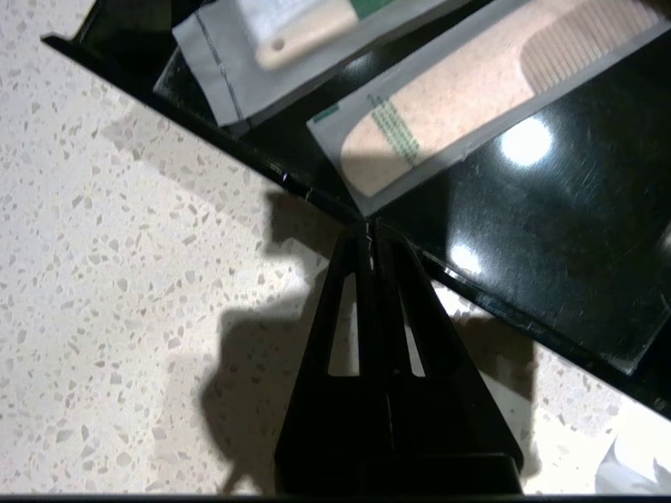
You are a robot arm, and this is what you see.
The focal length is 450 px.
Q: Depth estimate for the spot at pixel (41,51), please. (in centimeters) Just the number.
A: 18.8
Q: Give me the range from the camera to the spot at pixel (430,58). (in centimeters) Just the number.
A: 15.0
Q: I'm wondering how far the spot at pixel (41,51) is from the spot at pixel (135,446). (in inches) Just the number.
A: 6.5
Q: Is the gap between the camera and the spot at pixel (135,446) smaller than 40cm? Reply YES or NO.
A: YES
